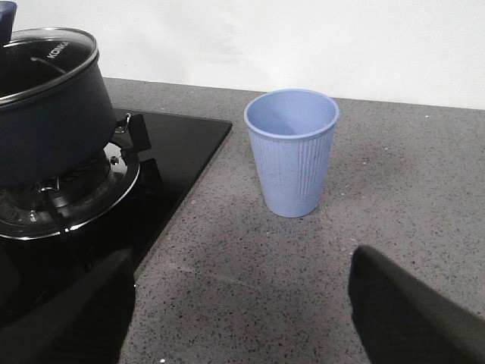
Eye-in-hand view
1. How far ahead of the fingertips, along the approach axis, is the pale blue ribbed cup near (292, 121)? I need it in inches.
The pale blue ribbed cup near (292, 121) is 10.3 in ahead.
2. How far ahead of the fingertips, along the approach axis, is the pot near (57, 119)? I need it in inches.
The pot near (57, 119) is 8.7 in ahead.
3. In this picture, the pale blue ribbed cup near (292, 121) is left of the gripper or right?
Hmm, right.
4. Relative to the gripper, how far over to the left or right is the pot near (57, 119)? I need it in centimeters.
It's 15.8 cm to the left.
